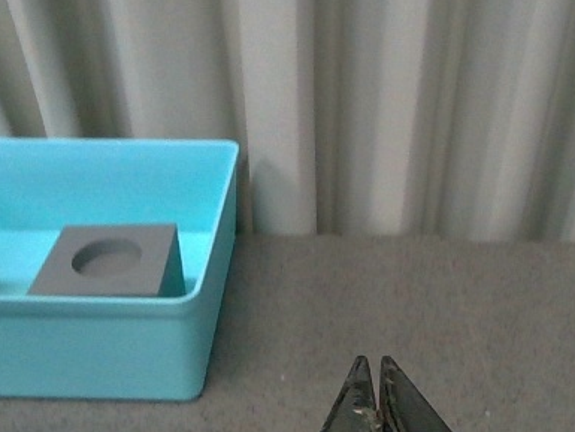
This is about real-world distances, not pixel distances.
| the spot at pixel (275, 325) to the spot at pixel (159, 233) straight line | 5 inches |
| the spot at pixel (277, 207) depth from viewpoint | 24 inches |
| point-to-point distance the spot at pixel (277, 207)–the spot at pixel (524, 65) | 11 inches |
